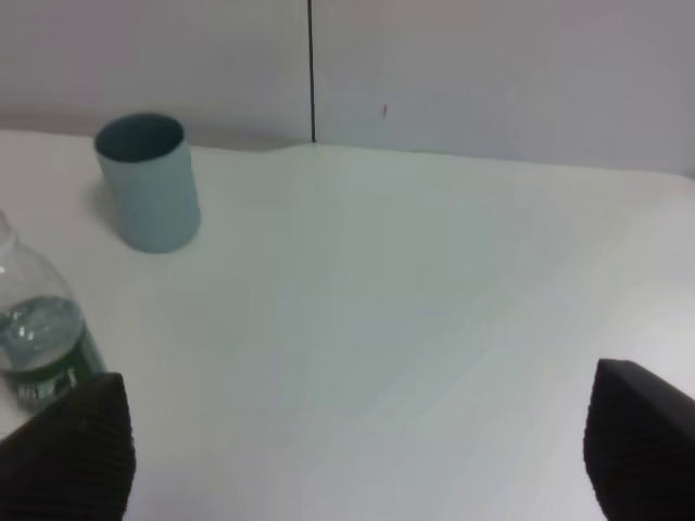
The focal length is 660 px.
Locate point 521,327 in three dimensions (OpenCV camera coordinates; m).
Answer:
(0.143, 0.055, 0.550)

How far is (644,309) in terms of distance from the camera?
0.572 metres

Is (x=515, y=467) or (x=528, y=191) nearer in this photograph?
(x=515, y=467)

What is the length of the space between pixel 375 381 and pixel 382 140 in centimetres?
29.7

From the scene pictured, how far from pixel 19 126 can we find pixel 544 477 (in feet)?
2.072

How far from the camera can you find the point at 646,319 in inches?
22.23

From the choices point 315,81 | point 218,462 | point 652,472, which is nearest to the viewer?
point 652,472

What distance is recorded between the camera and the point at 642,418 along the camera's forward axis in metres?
0.097

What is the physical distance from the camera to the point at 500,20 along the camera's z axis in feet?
1.924

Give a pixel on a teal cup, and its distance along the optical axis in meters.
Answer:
[148, 182], 0.515 meters

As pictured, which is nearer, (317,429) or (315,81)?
(317,429)

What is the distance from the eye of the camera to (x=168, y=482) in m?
0.439

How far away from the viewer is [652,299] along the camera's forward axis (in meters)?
0.582

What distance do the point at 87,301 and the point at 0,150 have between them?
0.837 ft

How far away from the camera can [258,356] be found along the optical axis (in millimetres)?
516

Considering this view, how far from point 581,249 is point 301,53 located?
31.9 cm

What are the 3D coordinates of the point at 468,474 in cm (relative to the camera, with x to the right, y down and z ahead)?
(8.1, 14.5, 45.2)

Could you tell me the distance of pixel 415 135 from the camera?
695 millimetres
